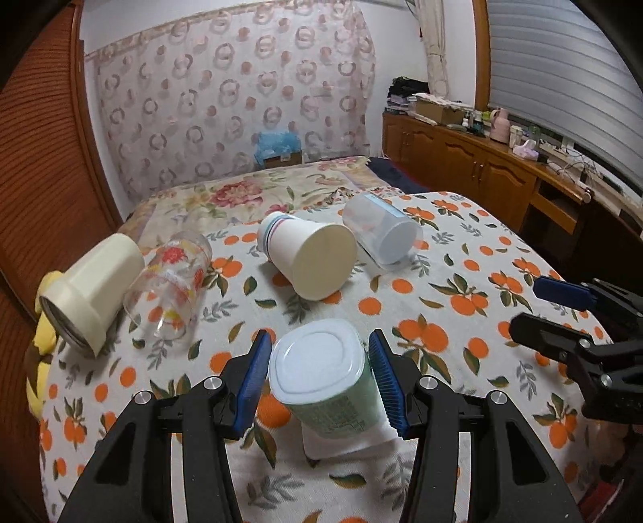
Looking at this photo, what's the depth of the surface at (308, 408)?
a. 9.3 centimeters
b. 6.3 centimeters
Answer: a
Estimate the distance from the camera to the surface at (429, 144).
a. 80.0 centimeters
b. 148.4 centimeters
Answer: b
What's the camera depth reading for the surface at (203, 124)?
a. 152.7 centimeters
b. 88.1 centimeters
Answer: a
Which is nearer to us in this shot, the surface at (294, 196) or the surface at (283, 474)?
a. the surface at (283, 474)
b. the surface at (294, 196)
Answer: a
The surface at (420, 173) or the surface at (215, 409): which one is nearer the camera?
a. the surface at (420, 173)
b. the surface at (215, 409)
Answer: b
